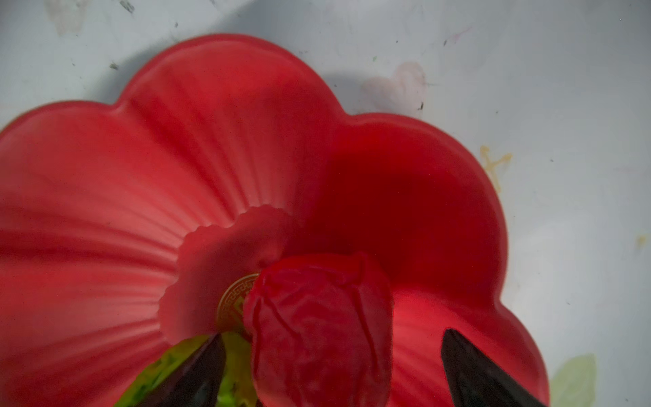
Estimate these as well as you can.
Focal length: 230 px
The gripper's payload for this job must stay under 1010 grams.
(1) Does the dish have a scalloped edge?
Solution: Yes, its edge is scalloped like flower petals.
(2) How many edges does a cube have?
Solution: A cube has twelve edges.
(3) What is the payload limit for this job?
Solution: The payload must stay under 1010 grams.
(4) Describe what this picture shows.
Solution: A close view from above shows a red flower-shaped dish on a pale, marked surface, with a wrinkled red object and a yellow-green item in it and dark gripper tips at the bottom edge.
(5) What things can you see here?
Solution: There is a red scalloped dish, a wrinkled red object, a yellow-green item, two dark gripper tips and a pale stained surface.
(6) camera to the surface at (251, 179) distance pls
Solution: 5.0 inches
